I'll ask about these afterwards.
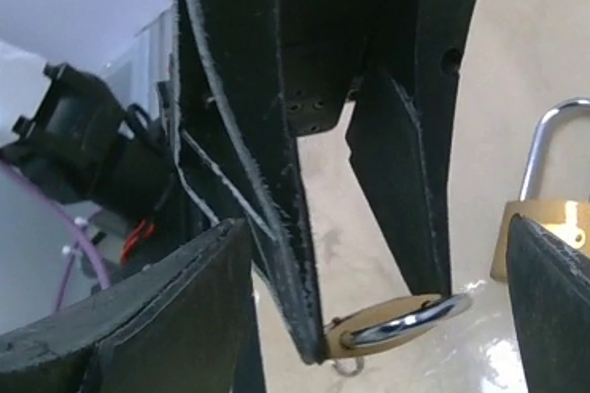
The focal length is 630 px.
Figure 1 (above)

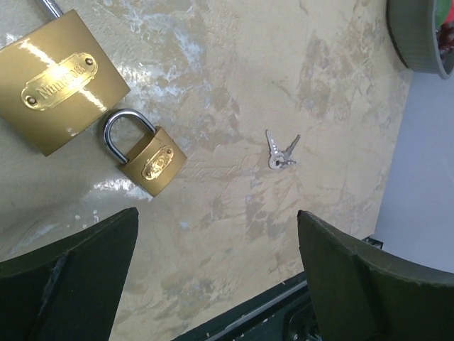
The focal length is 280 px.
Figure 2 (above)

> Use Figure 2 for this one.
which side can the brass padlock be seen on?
left
